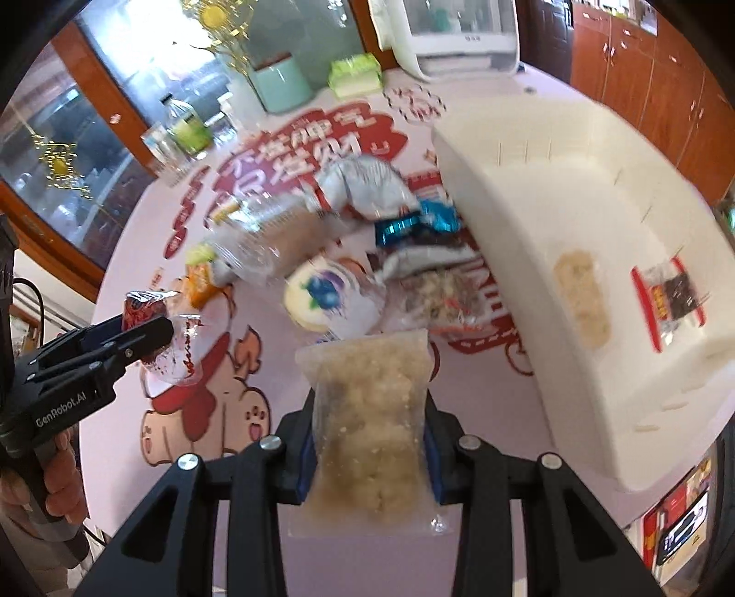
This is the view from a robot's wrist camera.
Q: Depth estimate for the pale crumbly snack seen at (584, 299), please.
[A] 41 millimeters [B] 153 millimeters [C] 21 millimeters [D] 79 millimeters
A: B
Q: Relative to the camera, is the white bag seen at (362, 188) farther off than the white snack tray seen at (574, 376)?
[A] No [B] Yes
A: B
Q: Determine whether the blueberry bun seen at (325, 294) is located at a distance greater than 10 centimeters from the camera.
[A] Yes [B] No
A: A
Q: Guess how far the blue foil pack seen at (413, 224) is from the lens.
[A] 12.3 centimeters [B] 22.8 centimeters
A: B
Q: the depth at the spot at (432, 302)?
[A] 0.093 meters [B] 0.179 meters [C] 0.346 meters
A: B
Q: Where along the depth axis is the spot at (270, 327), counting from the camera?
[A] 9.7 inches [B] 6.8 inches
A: A
